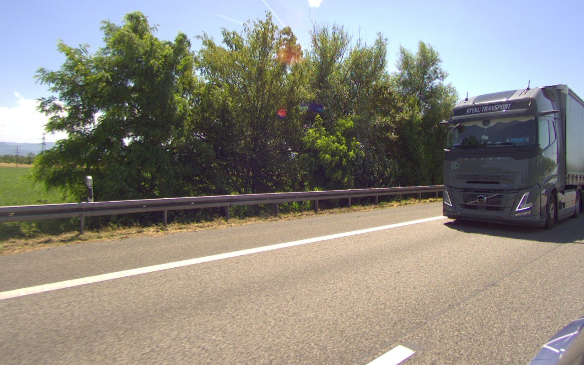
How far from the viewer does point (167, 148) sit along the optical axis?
13237mm

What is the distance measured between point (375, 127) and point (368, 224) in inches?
521

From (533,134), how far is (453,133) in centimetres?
205

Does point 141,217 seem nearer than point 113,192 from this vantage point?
No

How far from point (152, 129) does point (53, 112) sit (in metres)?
2.89

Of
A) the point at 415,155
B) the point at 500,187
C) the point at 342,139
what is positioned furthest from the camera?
the point at 415,155

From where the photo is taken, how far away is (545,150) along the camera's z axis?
9.35 metres

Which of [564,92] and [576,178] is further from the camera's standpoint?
[576,178]

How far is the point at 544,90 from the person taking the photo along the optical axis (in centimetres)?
981

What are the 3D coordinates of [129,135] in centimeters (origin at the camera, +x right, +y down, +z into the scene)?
(-564, -157, 1186)

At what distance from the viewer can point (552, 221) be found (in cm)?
973

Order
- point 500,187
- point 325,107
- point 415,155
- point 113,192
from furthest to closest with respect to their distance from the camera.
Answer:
point 415,155
point 325,107
point 113,192
point 500,187

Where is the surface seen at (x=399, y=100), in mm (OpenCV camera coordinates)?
(7243, -5363, 24182)

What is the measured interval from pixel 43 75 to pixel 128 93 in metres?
2.31

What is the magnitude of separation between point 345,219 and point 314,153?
6.17m

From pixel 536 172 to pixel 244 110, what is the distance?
404 inches

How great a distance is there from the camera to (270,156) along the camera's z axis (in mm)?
15084

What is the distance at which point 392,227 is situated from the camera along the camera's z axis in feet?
31.6

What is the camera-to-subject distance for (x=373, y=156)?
2462 cm

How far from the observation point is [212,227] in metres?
9.31

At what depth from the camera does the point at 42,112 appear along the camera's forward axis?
9.88m

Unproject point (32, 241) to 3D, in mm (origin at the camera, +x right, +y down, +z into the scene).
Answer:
(-5305, 1168, 6954)

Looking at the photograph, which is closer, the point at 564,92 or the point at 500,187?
the point at 500,187
